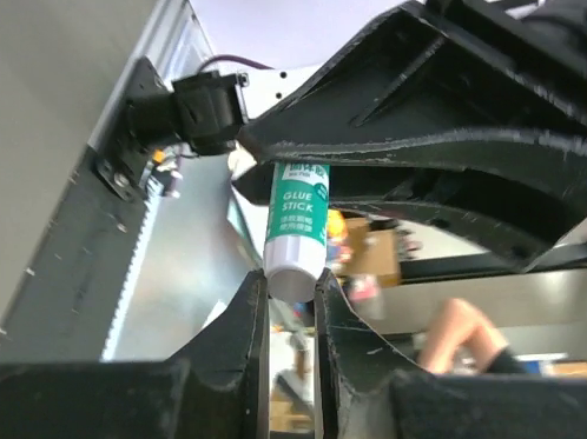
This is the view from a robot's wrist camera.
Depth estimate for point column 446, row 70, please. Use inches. 6.5 in
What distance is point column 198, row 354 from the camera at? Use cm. 8.1 cm
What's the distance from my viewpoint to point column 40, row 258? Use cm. 39.0 cm
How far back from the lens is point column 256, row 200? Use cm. 17.5 cm
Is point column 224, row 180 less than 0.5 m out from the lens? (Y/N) N
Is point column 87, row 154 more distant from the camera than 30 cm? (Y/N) Y
